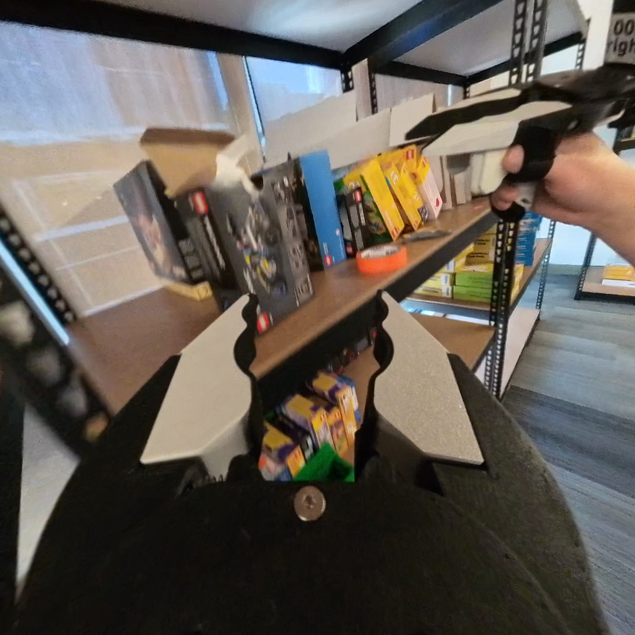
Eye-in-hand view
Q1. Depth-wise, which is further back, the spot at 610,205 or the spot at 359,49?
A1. The spot at 359,49

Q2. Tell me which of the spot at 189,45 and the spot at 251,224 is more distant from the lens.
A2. The spot at 189,45

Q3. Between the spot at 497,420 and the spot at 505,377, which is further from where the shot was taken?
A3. The spot at 505,377

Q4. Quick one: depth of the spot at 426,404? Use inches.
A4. Approximately 2.9 inches

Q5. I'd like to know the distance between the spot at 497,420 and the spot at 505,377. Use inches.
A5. Approximately 76.4 inches

